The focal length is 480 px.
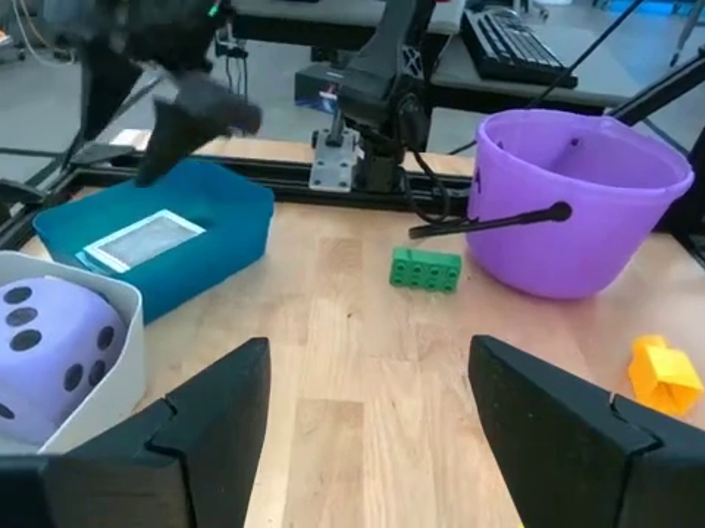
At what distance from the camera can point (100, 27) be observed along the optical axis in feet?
0.913

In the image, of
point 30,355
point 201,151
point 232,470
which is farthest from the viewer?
point 201,151

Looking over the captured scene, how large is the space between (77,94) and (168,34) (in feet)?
11.583

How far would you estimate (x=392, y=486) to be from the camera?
302 millimetres

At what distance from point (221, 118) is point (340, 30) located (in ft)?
2.048

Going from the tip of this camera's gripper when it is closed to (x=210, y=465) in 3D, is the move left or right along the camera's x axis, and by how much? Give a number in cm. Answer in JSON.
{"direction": "left", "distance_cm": 2.3}

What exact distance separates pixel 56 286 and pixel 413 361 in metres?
0.268

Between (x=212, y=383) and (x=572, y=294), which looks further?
(x=572, y=294)

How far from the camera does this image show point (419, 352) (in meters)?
0.399

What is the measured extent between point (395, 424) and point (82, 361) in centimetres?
21.2

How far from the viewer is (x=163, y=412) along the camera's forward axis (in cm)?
6.7

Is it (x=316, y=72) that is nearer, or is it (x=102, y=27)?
(x=102, y=27)

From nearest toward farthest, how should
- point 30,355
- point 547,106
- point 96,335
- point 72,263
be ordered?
point 30,355 → point 96,335 → point 72,263 → point 547,106

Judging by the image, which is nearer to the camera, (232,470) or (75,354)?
(232,470)

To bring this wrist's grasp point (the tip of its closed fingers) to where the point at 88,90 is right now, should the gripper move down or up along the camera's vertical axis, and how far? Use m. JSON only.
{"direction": "up", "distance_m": 0.156}

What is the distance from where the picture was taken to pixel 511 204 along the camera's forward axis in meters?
0.413

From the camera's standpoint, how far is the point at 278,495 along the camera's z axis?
0.289 metres

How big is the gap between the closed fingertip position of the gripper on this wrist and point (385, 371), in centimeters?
27.8

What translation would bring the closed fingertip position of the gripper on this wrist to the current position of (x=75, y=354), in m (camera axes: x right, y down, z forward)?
(-0.170, 0.034, 0.164)

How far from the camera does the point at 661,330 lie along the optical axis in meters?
0.452

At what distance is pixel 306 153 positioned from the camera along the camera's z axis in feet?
2.228

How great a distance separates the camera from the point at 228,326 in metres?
0.403

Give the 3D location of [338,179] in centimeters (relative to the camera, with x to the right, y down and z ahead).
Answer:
(-1.9, -10.4, 58.8)

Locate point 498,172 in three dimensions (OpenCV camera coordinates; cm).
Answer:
(12.4, -7.8, 41.5)

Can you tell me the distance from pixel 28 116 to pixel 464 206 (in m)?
3.260

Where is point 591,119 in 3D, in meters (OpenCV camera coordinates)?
(0.244, -0.148, 0.503)

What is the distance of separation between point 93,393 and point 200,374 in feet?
0.753
